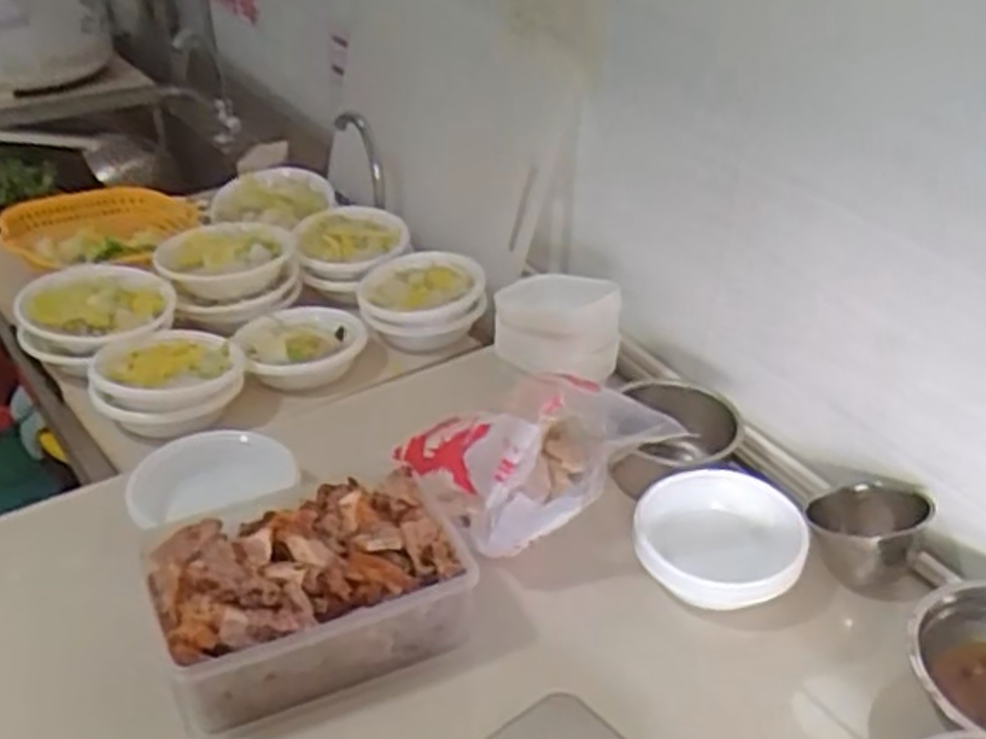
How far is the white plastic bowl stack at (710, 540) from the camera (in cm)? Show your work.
Edge pixels: (632, 540), (810, 540)
Physical size ≈ 16.9 cm
Size in pixels = 810 − 632 = 178 px
Focal length ≈ 980 px
Depth = focal length × physical size / size in pixels = 980 × 16.9 / 178 = 93.0 cm
